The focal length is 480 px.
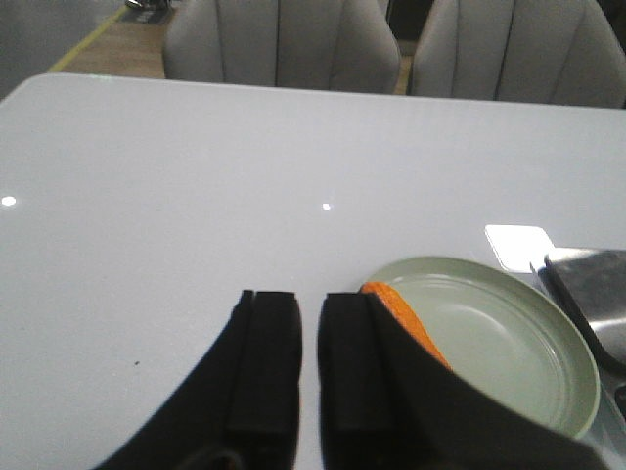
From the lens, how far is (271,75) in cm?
109.0

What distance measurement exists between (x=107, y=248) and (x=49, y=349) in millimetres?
120

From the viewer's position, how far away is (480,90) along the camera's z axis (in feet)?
3.749

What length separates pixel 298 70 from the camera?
108.5 centimetres

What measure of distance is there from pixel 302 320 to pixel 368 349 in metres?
0.336

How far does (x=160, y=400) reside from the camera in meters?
0.353

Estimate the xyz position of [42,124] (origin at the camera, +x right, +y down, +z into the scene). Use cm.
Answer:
(-36.6, -11.9, 65.3)

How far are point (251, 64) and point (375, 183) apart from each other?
57.6cm

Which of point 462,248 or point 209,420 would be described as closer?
point 209,420

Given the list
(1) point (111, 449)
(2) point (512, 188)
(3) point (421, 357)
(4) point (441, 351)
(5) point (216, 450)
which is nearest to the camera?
(5) point (216, 450)

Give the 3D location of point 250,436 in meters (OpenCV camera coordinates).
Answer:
(-0.009, 0.031, 0.068)

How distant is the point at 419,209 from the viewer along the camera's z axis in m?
0.574

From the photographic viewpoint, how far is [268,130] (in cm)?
69.9

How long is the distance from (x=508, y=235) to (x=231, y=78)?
718mm

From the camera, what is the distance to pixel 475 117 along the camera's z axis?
0.797 m

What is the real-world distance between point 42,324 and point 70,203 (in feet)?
0.560

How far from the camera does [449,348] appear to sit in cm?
40.7

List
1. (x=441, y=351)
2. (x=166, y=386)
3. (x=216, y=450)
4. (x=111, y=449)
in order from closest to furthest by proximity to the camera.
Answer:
(x=216, y=450) < (x=111, y=449) < (x=166, y=386) < (x=441, y=351)

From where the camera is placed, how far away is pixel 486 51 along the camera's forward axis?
3.628ft

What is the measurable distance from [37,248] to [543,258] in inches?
19.32

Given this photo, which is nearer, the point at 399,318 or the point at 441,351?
the point at 399,318

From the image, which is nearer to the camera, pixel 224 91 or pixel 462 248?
pixel 462 248

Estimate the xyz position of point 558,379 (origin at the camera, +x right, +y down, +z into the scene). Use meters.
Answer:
(0.195, 0.132, 0.385)
